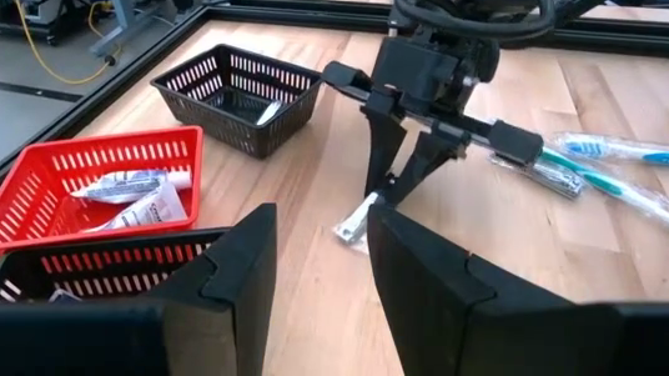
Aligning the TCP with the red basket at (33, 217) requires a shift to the left.
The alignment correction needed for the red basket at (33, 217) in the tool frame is 22cm left and 10cm down.
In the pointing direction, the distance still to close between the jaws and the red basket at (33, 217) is 19cm.
